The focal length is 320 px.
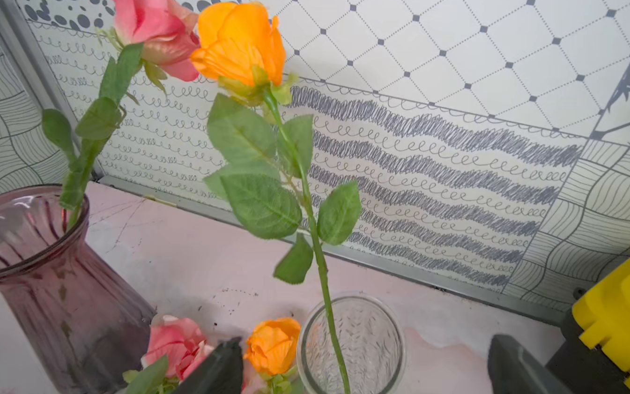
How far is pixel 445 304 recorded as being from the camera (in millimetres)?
457

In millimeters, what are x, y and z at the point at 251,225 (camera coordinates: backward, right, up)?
(-183, -33, -14)

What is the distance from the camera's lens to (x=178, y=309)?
0.478 m

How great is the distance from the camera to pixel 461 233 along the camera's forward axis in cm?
44.0

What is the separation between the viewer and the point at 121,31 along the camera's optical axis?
0.256 m

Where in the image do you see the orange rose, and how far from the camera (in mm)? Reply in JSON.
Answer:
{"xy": [240, 43], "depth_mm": 207}

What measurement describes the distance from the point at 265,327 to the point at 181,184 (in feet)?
1.170

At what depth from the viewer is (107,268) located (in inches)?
14.45

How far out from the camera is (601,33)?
244 millimetres

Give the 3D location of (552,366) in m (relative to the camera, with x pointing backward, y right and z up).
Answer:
(-0.360, 0.293, -0.194)

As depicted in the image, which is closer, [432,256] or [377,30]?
[377,30]

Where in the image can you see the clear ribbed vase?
[373,361]

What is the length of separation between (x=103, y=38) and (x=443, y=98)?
0.490 metres

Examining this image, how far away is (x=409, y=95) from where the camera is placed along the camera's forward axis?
0.354m

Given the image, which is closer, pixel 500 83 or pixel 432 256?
pixel 500 83

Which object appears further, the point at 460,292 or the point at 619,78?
the point at 460,292

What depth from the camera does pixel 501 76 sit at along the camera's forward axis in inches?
11.81

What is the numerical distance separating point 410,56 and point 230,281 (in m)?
0.388

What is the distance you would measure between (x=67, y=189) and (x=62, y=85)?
0.450m
